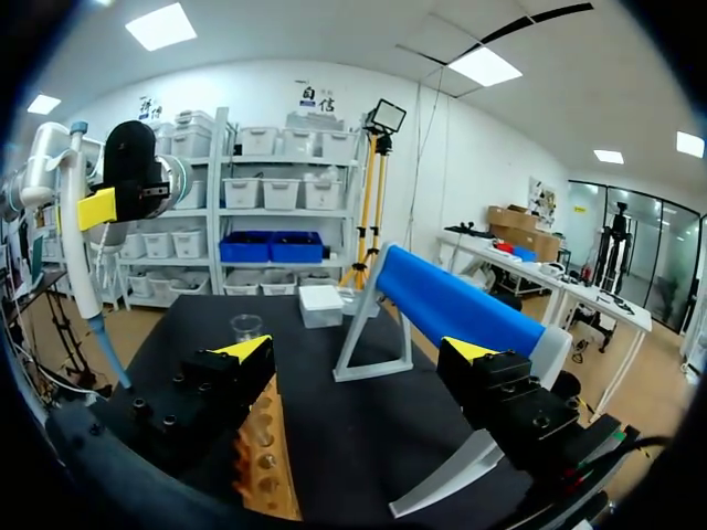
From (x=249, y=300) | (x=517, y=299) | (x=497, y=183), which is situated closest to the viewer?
(x=249, y=300)

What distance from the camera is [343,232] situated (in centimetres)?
236.8

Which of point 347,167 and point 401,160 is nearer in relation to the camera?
point 347,167

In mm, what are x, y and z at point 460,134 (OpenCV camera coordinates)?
(1345, -1638, 2553)

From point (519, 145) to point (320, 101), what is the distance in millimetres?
3250

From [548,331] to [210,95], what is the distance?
2.866 metres

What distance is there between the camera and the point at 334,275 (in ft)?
8.026

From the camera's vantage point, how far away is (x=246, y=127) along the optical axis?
1.433m

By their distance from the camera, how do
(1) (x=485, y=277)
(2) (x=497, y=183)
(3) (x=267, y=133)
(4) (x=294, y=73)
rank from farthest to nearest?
1. (2) (x=497, y=183)
2. (1) (x=485, y=277)
3. (4) (x=294, y=73)
4. (3) (x=267, y=133)

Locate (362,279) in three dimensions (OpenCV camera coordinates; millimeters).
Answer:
(39, 179, 1928)

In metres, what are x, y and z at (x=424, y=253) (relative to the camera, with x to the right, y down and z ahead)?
(0.831, -0.060, 2.835)

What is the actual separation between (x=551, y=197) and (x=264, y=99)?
5112 mm

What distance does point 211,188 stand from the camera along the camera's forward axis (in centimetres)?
150.2

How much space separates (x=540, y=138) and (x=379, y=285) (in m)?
4.516

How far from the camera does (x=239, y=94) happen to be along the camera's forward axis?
1.731 m

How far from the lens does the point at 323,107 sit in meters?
2.031

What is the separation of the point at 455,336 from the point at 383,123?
67.11 inches

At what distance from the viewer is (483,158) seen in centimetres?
274.1

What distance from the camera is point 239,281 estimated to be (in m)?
1.900

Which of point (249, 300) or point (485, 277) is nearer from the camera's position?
point (249, 300)

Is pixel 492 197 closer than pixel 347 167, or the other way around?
pixel 347 167

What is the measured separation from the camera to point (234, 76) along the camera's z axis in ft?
5.378

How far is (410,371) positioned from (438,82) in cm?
299.9
